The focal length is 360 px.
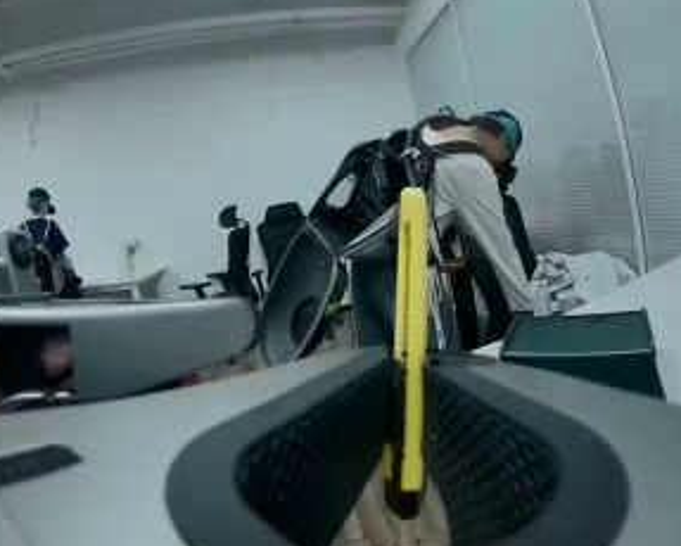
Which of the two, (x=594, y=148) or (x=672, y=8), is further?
(x=594, y=148)

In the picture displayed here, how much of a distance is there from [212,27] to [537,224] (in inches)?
117.97

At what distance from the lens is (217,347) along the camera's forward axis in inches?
5.80

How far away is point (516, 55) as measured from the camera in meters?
1.53

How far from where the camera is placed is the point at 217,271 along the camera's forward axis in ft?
11.23

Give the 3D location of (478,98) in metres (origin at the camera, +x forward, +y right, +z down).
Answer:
(2.041, 0.904, -1.131)

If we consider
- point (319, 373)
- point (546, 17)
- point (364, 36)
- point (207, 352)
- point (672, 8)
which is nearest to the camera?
point (319, 373)

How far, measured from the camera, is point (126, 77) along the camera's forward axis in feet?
9.92

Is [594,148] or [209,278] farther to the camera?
[209,278]

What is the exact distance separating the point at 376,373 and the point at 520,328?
628 mm

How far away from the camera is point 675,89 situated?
0.77 m

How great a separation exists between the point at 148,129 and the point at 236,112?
2.901 ft

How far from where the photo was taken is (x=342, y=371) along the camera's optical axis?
0.326 feet

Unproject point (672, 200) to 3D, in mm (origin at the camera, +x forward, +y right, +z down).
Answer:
(948, 1191, -186)

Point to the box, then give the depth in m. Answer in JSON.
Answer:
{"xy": [580, 343], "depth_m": 0.529}

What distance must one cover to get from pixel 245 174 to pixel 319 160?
2.341ft

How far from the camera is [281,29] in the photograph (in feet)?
8.94

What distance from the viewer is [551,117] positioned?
1.44 m

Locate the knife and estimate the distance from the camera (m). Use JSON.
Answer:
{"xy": [409, 343], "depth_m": 0.116}
